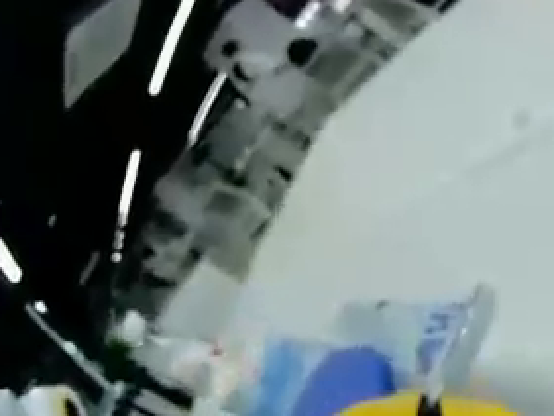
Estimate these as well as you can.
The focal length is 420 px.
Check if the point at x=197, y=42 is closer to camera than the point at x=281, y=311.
no

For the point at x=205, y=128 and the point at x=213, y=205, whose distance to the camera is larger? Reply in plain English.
Between the point at x=213, y=205 and the point at x=205, y=128, the one that lies farther from the camera is the point at x=205, y=128.

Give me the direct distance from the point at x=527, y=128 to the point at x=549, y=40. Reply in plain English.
The distance of the point at x=527, y=128 from the point at x=549, y=40 is about 13.2cm.

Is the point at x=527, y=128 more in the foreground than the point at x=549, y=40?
yes

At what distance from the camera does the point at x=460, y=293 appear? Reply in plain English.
From the viewpoint of this photo, the point at x=460, y=293 is 24.6cm away.

